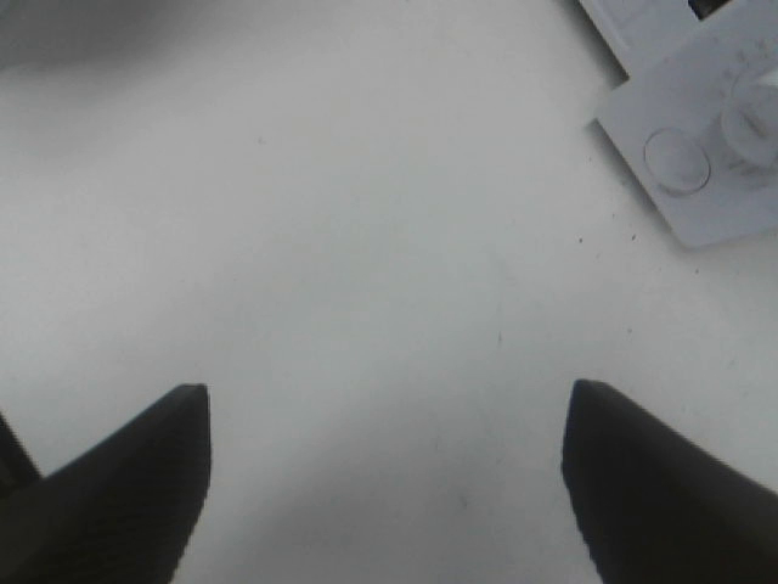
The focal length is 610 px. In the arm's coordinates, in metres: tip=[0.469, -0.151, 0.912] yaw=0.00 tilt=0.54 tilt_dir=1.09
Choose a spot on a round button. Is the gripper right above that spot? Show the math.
Round button: pixel (677, 162)
Spot straight below the gripper: (282, 375)
Error right in the image ≈ 0.186 m
Error up in the image ≈ 0.103 m
Image right, in the arm's axes = (cos(yaw), sin(yaw)) = (cos(0.00), sin(0.00)) = (1.000, 0.000)
Image up, in the arm's axes = (-sin(yaw), cos(yaw)) = (0.000, 1.000)
Move = error right · image right + error up · image up = 0.186 · (1.000, 0.000) + 0.103 · (0.000, 1.000) = (0.186, 0.103) m
New position = tip + move = (0.469, -0.151) + (0.186, 0.103) = (0.655, -0.048) m
Distance to move = √(0.186² + 0.103²) = 0.213 m
Lined up (within 0.02 m)? 0.213 ≥ 0.02, so no
